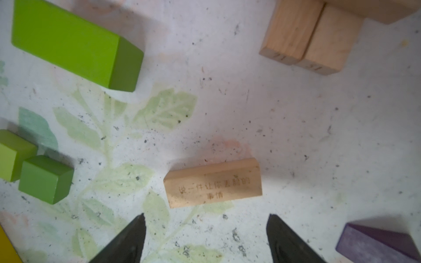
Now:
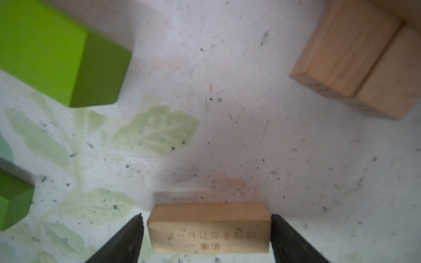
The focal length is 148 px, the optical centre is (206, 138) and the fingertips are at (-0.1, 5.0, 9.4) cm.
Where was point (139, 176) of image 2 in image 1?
[155, 149]
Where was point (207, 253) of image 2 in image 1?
[213, 202]
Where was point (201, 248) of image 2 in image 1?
[208, 198]
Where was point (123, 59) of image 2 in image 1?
[139, 57]
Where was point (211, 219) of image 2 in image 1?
[212, 171]
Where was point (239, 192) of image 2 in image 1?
[234, 151]
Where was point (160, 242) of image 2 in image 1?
[175, 196]
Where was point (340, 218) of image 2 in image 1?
[320, 163]
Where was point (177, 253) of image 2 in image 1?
[189, 206]
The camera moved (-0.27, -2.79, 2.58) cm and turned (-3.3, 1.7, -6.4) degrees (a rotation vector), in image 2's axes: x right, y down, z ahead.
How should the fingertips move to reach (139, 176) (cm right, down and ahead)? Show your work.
In image 1: (155, 149)
Lens distortion: small
With the camera's turn undone = (155, 149) rotated by (3.3, -1.7, 6.4) degrees = (150, 134)
Shift in y = 134 - 176 = -42 px
Pixels from centre = 134 - 138 = -4 px
Depth = (focal length × move down - pixels from centre × move ahead) / shift = (148 × (-2.79) - (-4) × 2.58) / (-42) = (-412.92 - (-10.32)) / (-42) = -402.6 / (-42) = 9.6 cm
Right of the camera ≈ -4.4 cm
Down from the camera ≈ 2.3 cm
Offset = (right, down, depth) - fingertips = (-4.4, 2.3, 9.6) - (-0.1, 5.0, 9.4) = (-4.3, -2.7, 0.2) cm
Would closing now pinch that exact spot? no
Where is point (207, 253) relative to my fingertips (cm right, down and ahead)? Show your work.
In image 1: (213, 202)
Lens distortion: small
With the camera's turn undone = (213, 202) rotated by (3.3, -1.7, 6.4) degrees = (202, 192)
Shift in y = 192 - 253 = -61 px
Pixels from centre = 192 - 138 = 54 px
Depth = (focal length × move down - pixels from centre × move ahead) / shift = (148 × (-2.79) - 54 × 2.58) / (-61) = (-412.92 - 139.32) / (-61) = -552.24 / (-61) = 9.1 cm
Right of the camera ≈ 0.1 cm
Down from the camera ≈ 6.6 cm
Offset = (right, down, depth) - fingertips = (0.1, 6.6, 9.1) - (-0.1, 5.0, 9.4) = (0.2, 1.6, -0.3) cm
Would closing now pinch that exact spot? maybe
